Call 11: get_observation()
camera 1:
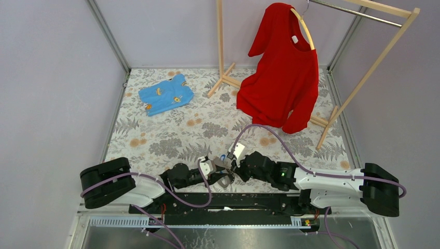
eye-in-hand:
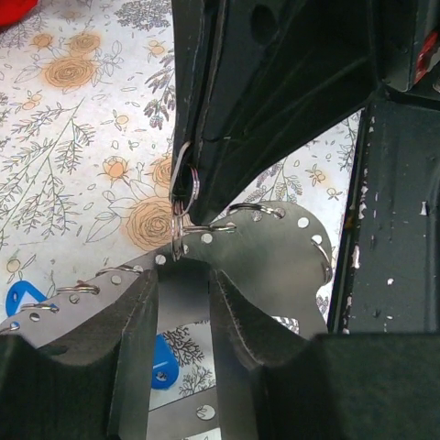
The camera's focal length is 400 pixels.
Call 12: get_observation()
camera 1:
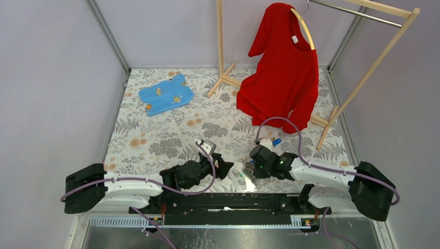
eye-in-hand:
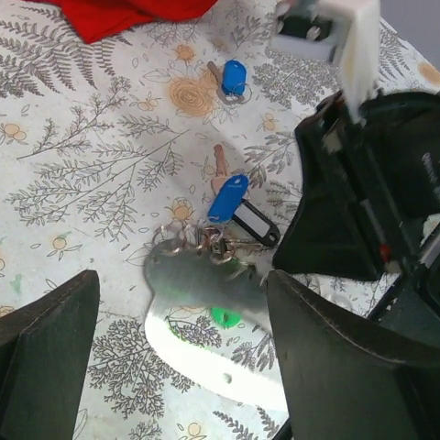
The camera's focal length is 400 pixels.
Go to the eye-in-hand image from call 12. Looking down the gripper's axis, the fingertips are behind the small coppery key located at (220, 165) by 16.6 cm.
